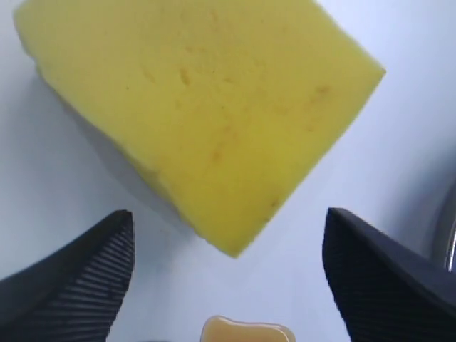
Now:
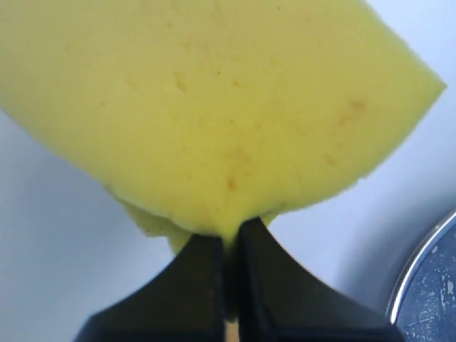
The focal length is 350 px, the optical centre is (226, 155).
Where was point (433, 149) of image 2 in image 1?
[446, 89]
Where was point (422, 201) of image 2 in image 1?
[442, 148]
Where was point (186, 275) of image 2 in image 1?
on the gripper
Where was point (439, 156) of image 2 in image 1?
[452, 96]
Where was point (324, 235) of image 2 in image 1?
[344, 197]
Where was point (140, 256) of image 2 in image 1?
hidden
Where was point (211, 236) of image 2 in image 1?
on the gripper
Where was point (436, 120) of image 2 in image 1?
[444, 56]
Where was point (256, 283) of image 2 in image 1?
on the gripper
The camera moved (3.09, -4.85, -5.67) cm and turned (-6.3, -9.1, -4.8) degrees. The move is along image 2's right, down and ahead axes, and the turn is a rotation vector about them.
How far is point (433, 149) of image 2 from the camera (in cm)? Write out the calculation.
In image 1: (446, 89)
Lens distortion: small
Corrected for the turn = (446, 89) rotated by (6.3, 9.1, 4.8) degrees = (548, 61)
Shift in x = 548 - 433 = 115 px
Pixels from centre = 548 - 226 = 322 px
Depth = (focal length * move right - pixels from centre * move ahead) / shift = (350 * 3.09 - 322 * (-5.67)) / 115 = (1081.5 - (-1825.74)) / 115 = 2907.24 / 115 = 25.3 cm
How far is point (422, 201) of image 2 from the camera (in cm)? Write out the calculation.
In image 1: (442, 148)
Lens distortion: small
Corrected for the turn = (442, 148) rotated by (6.3, 9.1, 4.8) degrees = (531, 129)
Shift in x = 531 - 422 = 109 px
Pixels from centre = 531 - 226 = 305 px
Depth = (focal length * move right - pixels from centre * move ahead) / shift = (350 * 3.09 - 305 * (-5.67)) / 109 = (1081.5 - (-1729.35)) / 109 = 2810.85 / 109 = 25.8 cm
